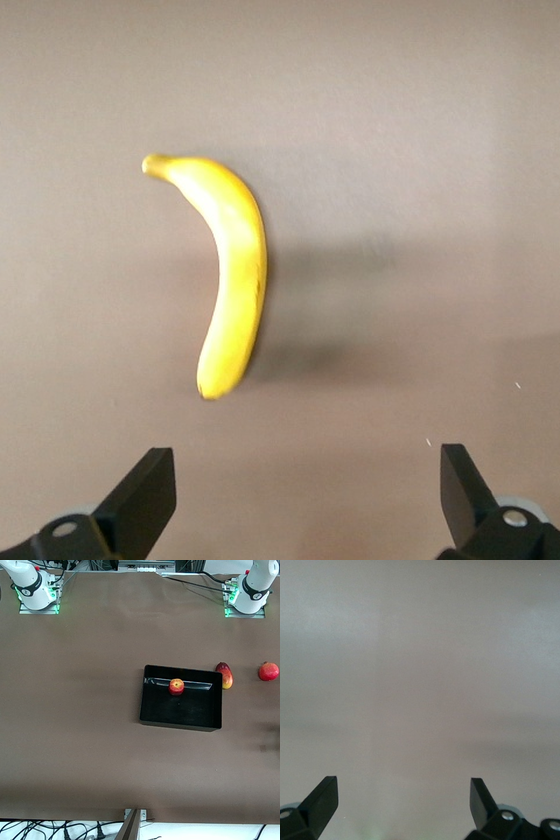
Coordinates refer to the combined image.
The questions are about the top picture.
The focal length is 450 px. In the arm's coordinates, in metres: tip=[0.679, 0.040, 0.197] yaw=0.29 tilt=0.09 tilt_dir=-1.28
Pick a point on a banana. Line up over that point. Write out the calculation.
Banana: pixel (236, 274)
Where the gripper would land: (325, 316)
Gap right in the picture ≈ -0.061 m
Gap up in the picture ≈ 0.042 m
Picture right, in the arm's axes = (cos(yaw), sin(yaw)) = (cos(0.29), sin(0.29)) = (0.958, 0.286)
Picture up, in the arm's axes = (-sin(yaw), cos(yaw)) = (-0.286, 0.958)
Move = gap right × picture right + gap up × picture up = -0.061 × (0.958, 0.286) + 0.042 × (-0.286, 0.958) = (-0.070, 0.023) m
New position = tip + move = (0.679, 0.040) + (-0.070, 0.023) = (0.609, 0.063) m
Distance to move = √((-0.070)² + 0.023²) = 0.074 m
Lined up before moving (within 0.02 m)? 0.074 ≥ 0.02, so no
